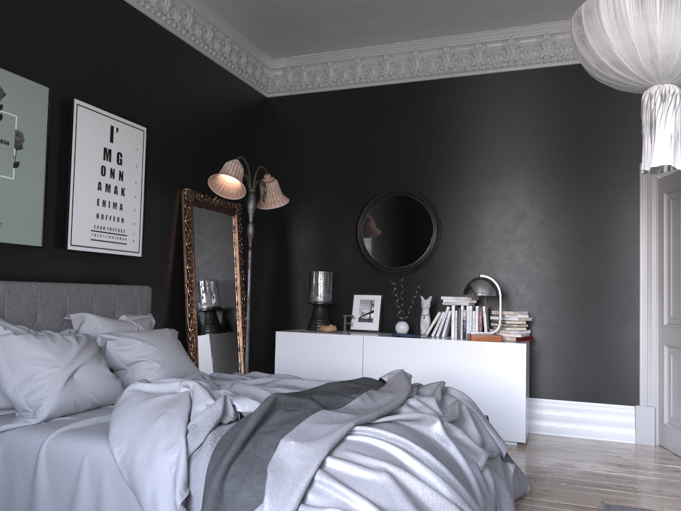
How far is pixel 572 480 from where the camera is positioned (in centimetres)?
414

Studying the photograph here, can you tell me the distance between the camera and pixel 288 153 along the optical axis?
669cm

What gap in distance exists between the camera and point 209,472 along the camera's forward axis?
7.56 ft

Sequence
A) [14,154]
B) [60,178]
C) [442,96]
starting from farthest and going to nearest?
1. [442,96]
2. [60,178]
3. [14,154]

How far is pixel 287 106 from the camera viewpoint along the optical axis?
6.73 meters

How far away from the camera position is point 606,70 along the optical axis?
2698 millimetres

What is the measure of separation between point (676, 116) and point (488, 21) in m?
3.46

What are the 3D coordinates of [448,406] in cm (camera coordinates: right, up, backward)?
(63, -81, -344)

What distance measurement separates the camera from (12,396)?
303cm

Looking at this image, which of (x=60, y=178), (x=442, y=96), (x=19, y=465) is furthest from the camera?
(x=442, y=96)

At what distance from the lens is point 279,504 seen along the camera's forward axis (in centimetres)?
210

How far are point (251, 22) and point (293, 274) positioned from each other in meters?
2.63

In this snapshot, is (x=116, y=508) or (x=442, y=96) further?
(x=442, y=96)

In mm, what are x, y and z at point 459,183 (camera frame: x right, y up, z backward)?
(1211, 852, -5983)

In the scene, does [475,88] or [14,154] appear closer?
[14,154]

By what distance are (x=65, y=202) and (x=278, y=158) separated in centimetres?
302

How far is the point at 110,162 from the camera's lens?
14.5 feet

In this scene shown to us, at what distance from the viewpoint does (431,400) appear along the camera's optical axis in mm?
3313

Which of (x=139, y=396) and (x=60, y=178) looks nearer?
(x=139, y=396)

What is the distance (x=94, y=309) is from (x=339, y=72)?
3.79m

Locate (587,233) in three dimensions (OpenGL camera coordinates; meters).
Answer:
(2.32, 0.31, -5.53)

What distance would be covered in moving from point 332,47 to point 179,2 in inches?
68.4

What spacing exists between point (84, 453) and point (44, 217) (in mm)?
1837
